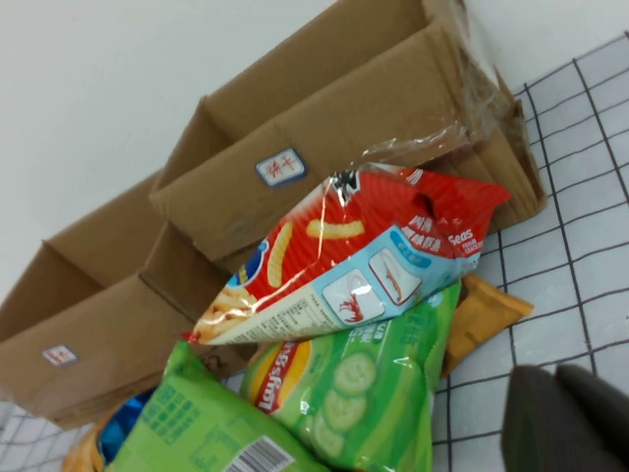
So how much further back is the point at <28, 443> than the small orange packet at <487, 315>, then? Answer: 33.2 centimeters
How distant is the small orange packet at <487, 315> from the point at <461, 247>? Answer: 5.1 centimeters
At what distance from the camera does the point at <436, 131> appear? Answer: 41.6 centimeters
From the camera, how far is the point at <342, 55>? Answer: 58.6 centimeters
Does the point at <74, 122> lie farther from the camera than the point at <451, 109>? Return a boolean. Answer: True
is the camera less than 20 centimeters away from the point at <552, 365>
Return a boolean. Answer: False
